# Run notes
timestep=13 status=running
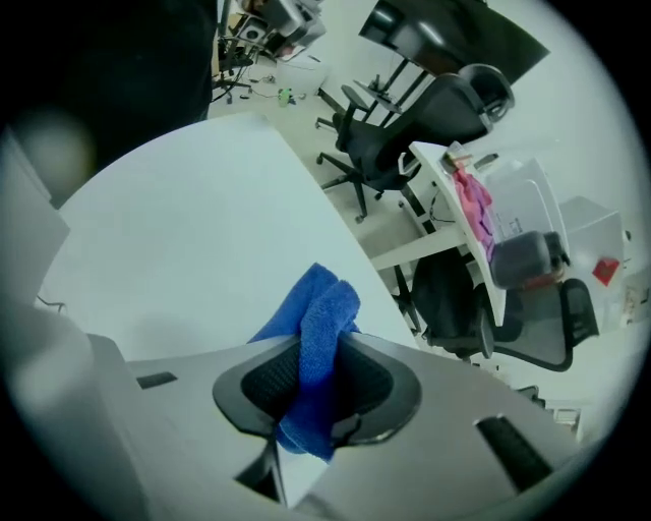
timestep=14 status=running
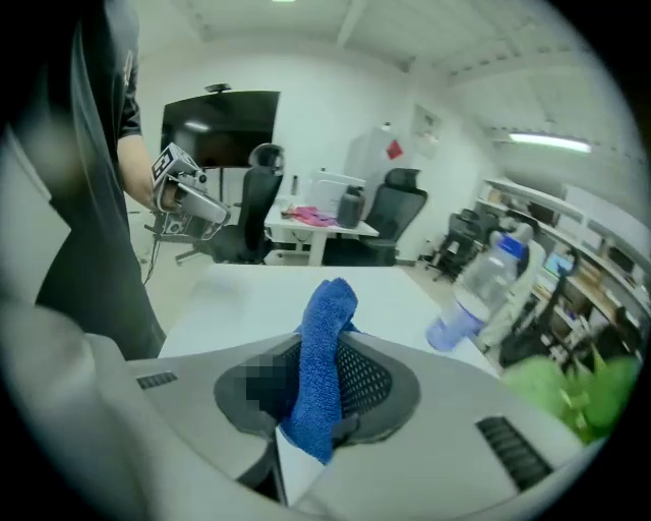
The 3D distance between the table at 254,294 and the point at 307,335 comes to 26 cm.
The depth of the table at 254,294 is 31 cm.
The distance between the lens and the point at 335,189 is 80 cm.
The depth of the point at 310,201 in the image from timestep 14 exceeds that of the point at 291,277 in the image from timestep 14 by 44 cm.
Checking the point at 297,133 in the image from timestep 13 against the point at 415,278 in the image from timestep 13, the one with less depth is the point at 415,278 in the image from timestep 13.
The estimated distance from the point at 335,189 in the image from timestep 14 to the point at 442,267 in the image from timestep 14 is 245 cm.
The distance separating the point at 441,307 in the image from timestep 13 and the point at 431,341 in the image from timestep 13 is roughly 16 cm.
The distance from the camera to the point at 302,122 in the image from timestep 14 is 135 cm.
